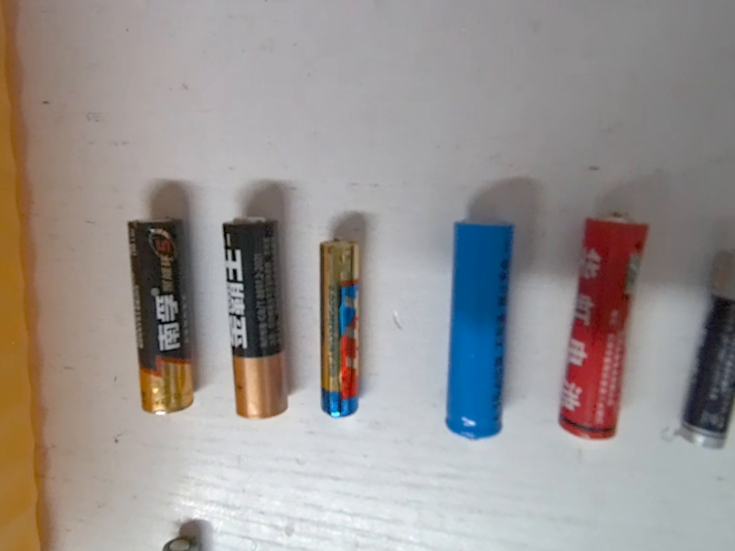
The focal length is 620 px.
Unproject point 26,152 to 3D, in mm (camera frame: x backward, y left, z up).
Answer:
(-173, 97, 32)

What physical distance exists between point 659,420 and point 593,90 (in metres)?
0.075

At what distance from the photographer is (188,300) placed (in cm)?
16.9

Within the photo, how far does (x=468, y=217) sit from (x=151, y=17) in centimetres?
9.5

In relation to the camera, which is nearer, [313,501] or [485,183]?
[485,183]

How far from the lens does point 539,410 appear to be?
0.156m

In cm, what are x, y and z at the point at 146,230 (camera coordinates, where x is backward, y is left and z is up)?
(-15.5, 5.6, 1.0)

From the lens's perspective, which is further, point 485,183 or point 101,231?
point 101,231

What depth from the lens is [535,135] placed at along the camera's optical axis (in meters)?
0.147

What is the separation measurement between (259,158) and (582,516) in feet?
0.392

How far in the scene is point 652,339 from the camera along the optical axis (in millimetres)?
149

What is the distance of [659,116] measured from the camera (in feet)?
0.465

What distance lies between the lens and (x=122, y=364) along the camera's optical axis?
0.176 m

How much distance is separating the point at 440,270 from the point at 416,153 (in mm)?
28

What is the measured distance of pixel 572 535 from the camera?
0.159 m

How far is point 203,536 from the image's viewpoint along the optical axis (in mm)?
179

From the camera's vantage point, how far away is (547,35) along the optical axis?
0.144 meters

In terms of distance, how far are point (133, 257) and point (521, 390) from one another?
4.11 inches

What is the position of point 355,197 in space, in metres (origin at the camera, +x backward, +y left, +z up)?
(-0.157, 0.003, 0.018)

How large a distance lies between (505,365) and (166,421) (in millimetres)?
97
